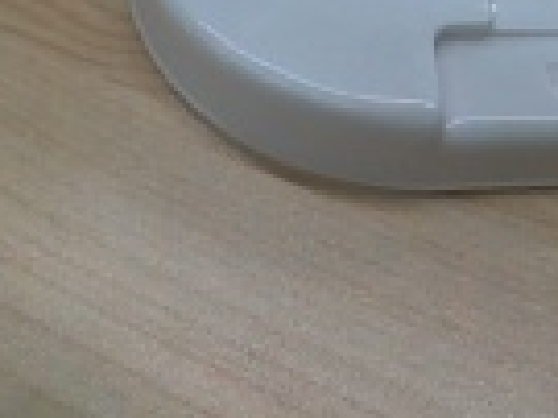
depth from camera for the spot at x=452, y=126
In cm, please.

10.5 centimeters.

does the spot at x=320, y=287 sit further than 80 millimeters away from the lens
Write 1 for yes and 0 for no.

1

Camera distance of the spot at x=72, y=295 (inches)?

4.2 inches.

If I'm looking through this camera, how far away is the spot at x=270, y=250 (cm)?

10.9 centimeters.

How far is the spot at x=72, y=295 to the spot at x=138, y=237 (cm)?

1.0 centimeters.

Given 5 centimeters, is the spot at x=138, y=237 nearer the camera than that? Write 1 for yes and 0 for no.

0

